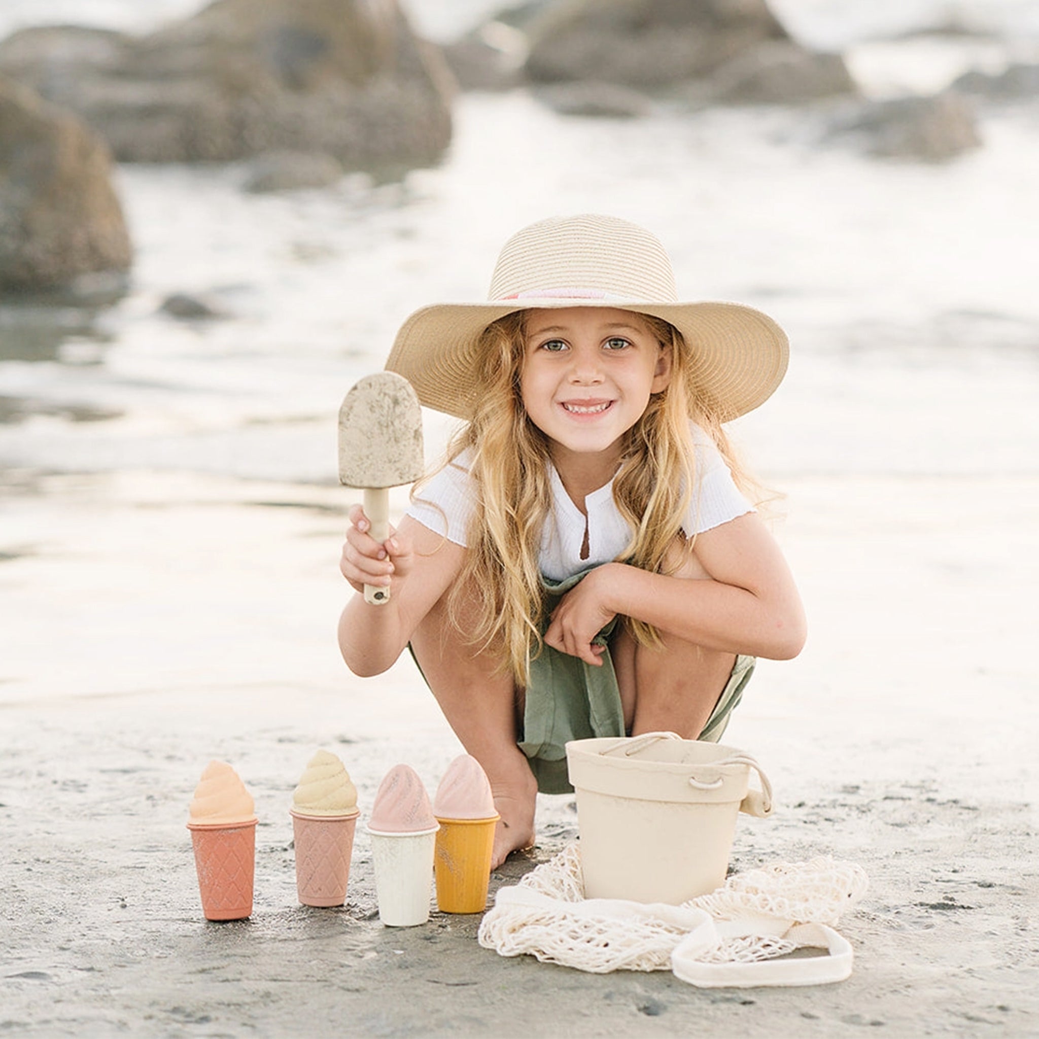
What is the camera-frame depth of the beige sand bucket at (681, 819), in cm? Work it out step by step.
Edge pixels: (577, 807), (771, 807)
True size across the view ≈ 27.7 cm
Size in pixels = 771 − 577 = 194 px
Focal length ≈ 1650 px
Depth = focal length × true size / size in pixels = 1650 × 27.7 / 194 = 235.6 cm
